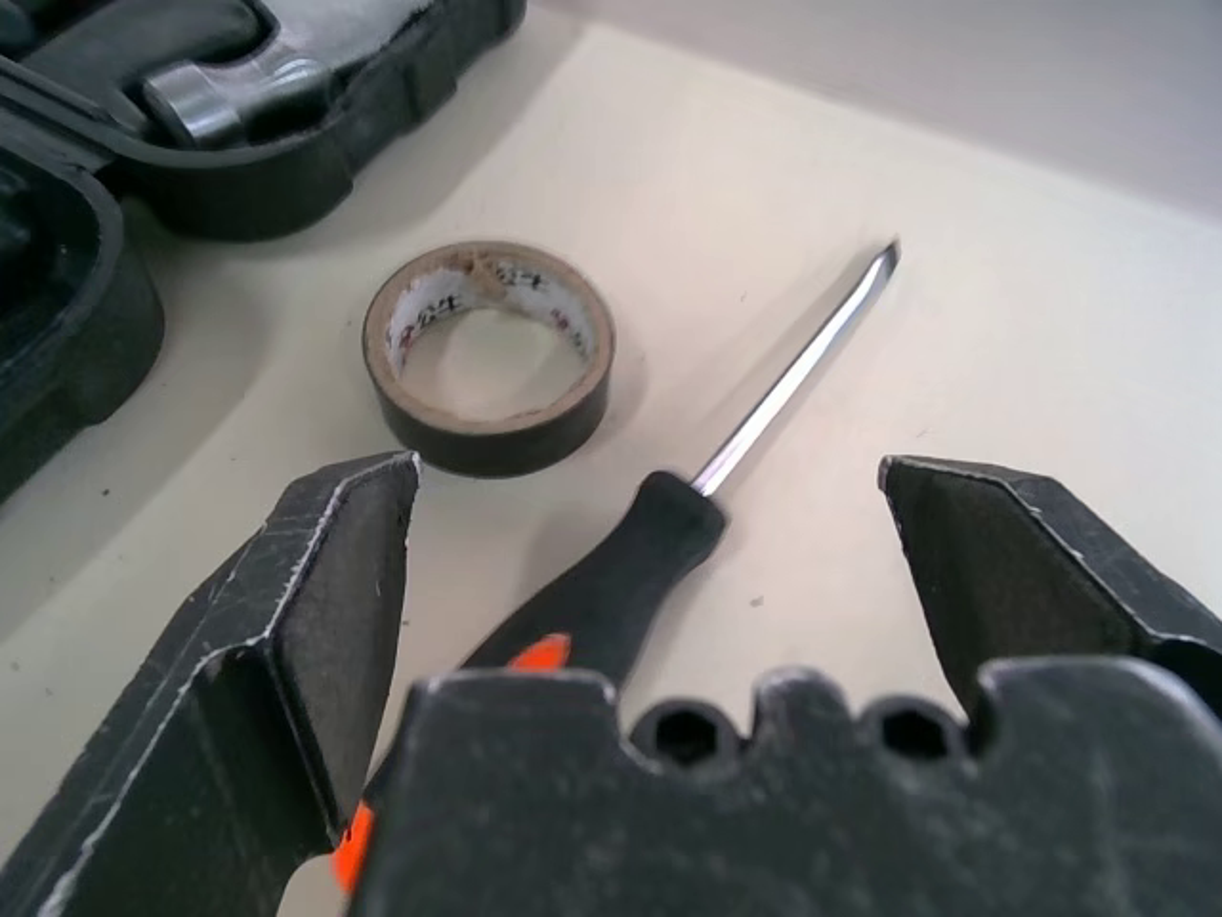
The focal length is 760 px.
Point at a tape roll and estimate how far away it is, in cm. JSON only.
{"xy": [451, 281], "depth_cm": 16.6}
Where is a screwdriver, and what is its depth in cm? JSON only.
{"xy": [592, 616], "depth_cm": 12.4}
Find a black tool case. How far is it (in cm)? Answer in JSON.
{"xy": [83, 148], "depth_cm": 15.6}
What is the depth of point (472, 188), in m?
0.20
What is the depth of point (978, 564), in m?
0.08
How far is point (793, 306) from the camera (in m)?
0.19
